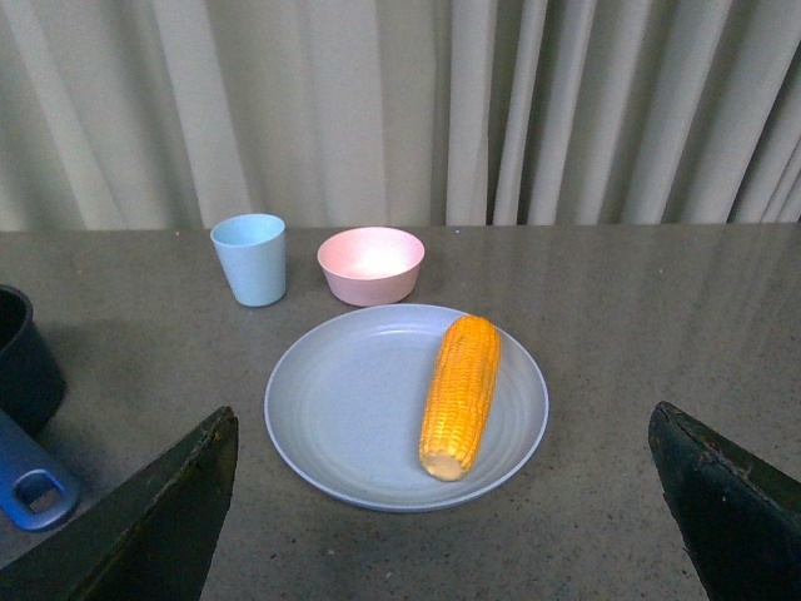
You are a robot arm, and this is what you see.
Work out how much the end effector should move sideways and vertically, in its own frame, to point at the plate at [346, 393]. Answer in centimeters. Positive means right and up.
-5.6, -21.0
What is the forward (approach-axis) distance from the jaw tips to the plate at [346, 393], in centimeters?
25.8
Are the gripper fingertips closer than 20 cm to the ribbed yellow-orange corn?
no
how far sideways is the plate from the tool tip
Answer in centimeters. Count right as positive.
-5.6
